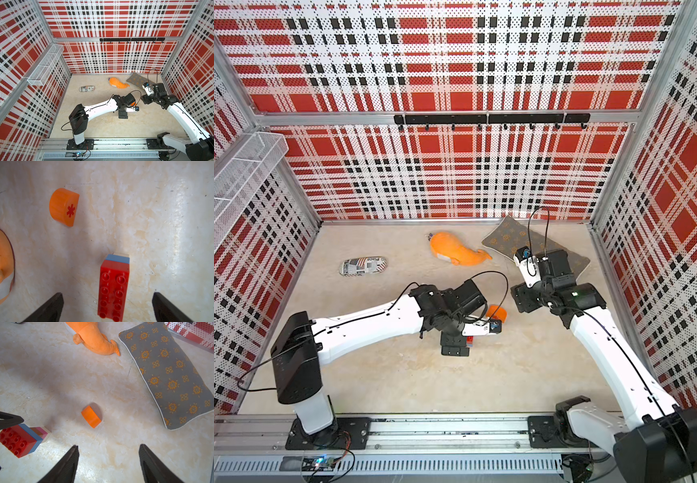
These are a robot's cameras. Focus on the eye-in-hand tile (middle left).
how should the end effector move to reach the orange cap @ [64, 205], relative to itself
7.4 centimetres to the left; 6.9 centimetres up; 11.0 centimetres forward
